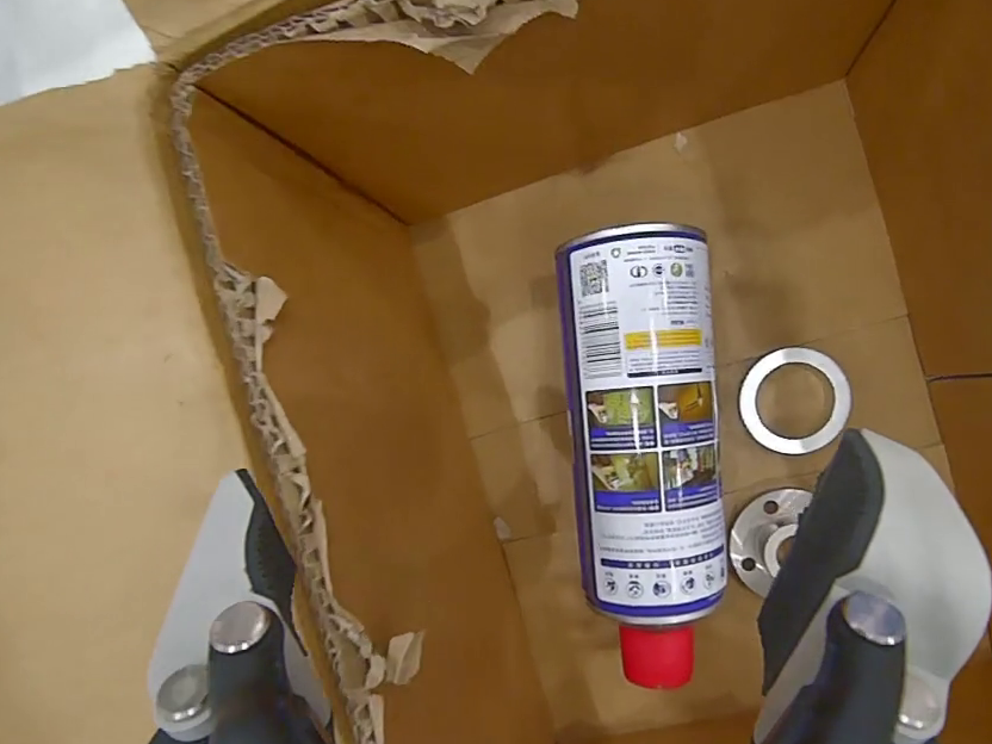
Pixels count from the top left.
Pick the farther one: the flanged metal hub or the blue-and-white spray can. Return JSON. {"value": "flanged metal hub"}
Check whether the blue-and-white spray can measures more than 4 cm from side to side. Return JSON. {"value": true}
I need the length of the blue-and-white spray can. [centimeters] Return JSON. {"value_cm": 19.7}
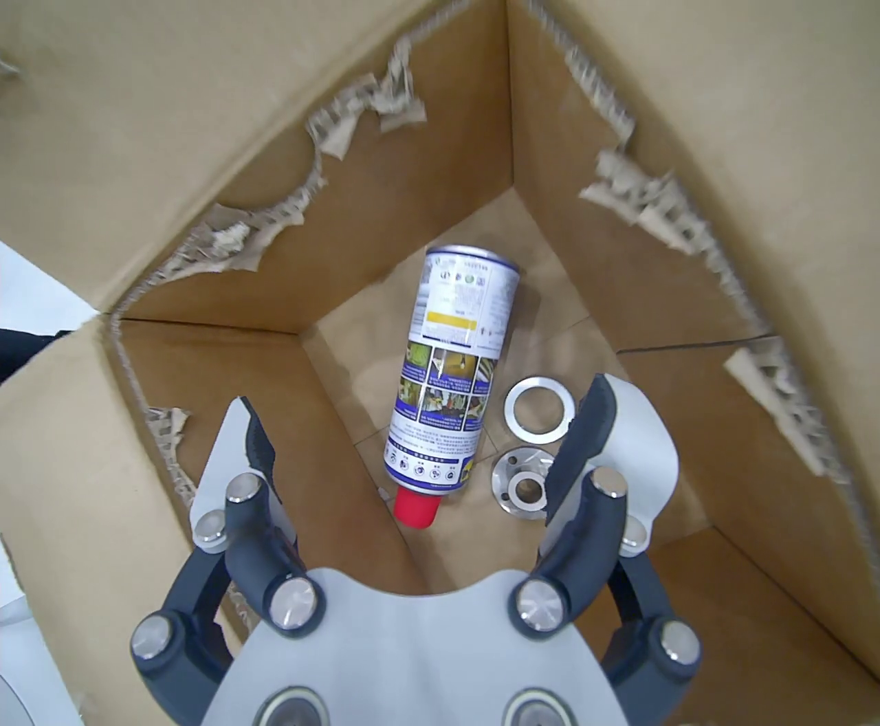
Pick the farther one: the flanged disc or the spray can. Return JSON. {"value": "flanged disc"}
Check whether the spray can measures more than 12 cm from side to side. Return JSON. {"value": false}
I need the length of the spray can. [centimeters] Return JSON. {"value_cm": 19.8}
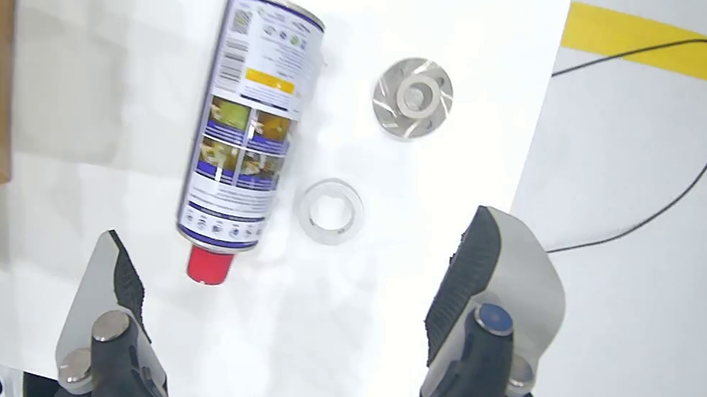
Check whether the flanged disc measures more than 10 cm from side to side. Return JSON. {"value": false}
